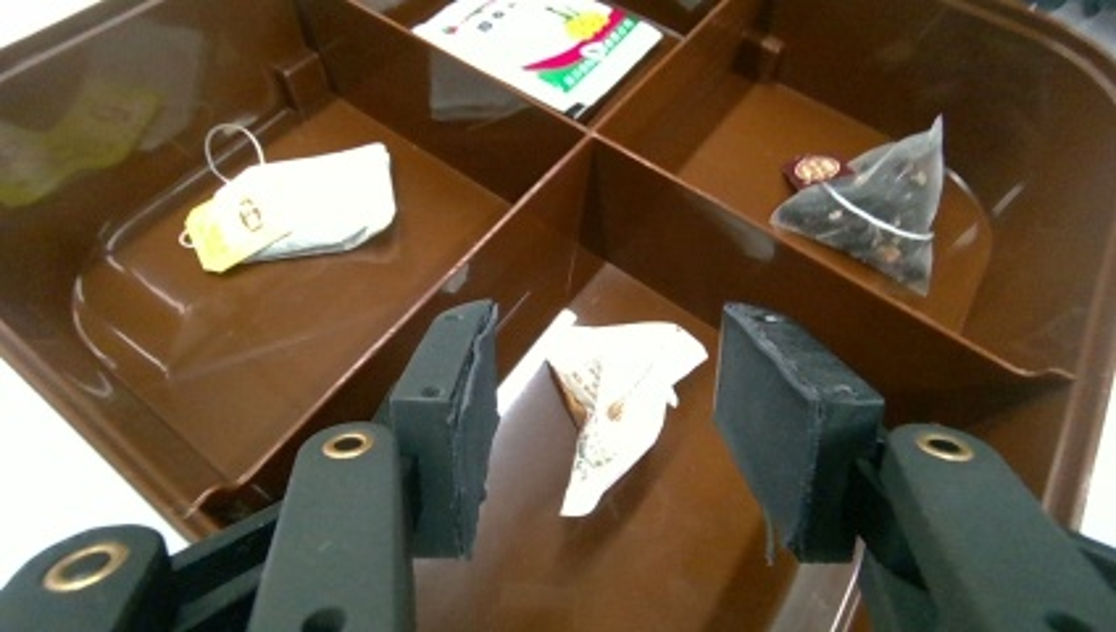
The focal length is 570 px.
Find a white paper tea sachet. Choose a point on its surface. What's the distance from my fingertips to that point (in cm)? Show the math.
Where the fingertips would meet: pixel (607, 354), depth ≈ 11.4 cm
White paper tea sachet: pixel (304, 206), depth ≈ 18.6 cm
Ahead = object depth − fingertip depth = 18.6 − 11.4 = 7.2 cm
Right of the fingertips ≈ -9.3 cm
Down from the fingertips ≈ -4.3 cm
Straight-line distance = √(ahead² + right² + down²) = √(7.2² + (-9.3)² + (-4.3)²) = 12.5 cm
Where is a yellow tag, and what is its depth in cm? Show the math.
Location: (230, 230)
Opposite edges: (195, 248), (261, 209)
Span in pixels = √((261 − 195)² + (248 − 209)²) = 77 px
Actual span ≈ 2.3 cm
Depth = focal length × actual span / span in pixels = 570 × 2.3 / 77 = 17.0 cm
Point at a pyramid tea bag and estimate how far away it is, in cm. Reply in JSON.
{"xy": [867, 211], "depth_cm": 18.8}
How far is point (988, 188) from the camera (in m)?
0.210
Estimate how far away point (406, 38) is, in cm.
17.4
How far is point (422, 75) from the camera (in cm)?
18.1
